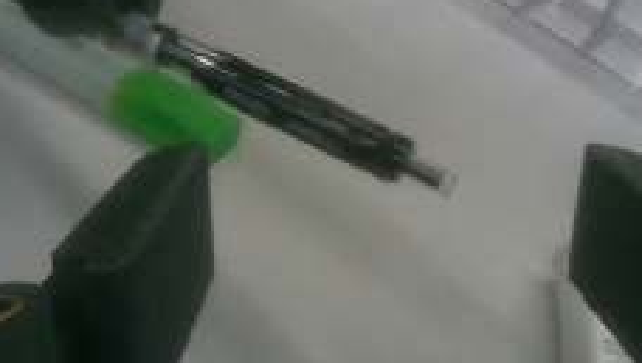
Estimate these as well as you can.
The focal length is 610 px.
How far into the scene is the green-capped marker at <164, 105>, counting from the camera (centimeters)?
20.5 cm
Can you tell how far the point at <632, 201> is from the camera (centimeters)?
8.5 cm
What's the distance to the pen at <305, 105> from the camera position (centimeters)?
13.4 cm
